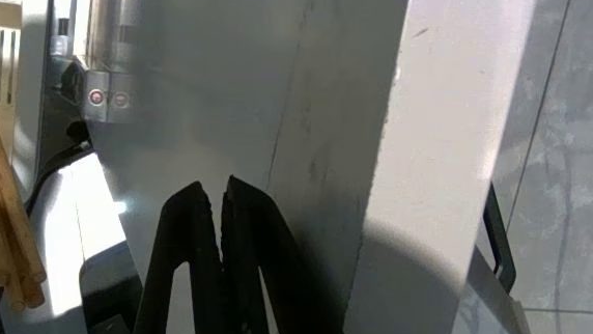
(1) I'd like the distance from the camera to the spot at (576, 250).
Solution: 127.2 centimeters.
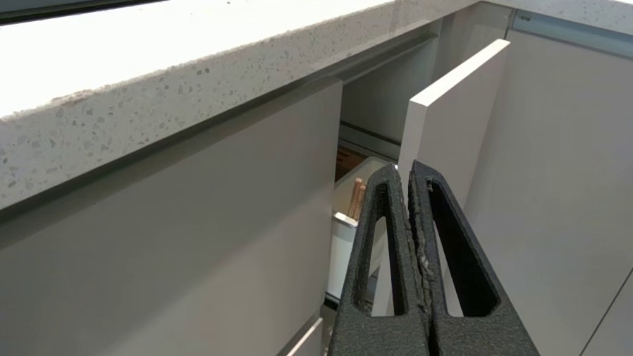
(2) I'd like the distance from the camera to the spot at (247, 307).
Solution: 46.7 centimeters.
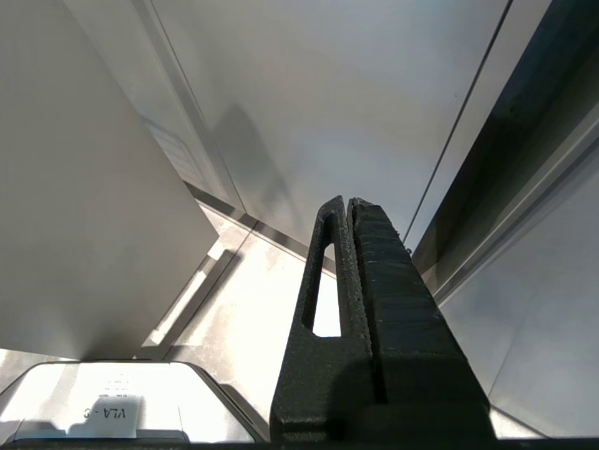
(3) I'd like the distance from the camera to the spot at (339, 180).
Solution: 48.6 centimeters.
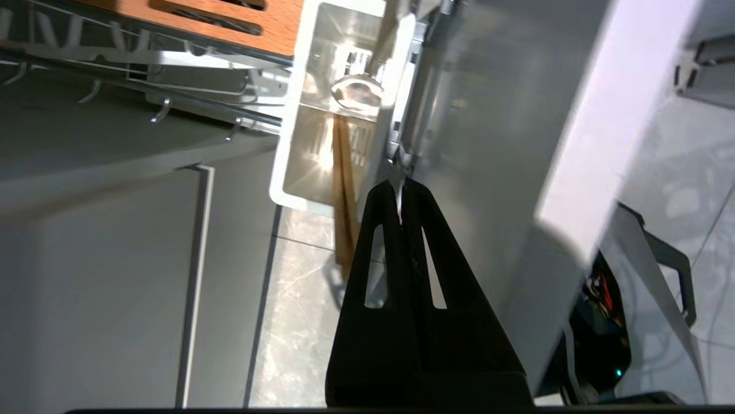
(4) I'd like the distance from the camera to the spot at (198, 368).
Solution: 60.1 centimeters.
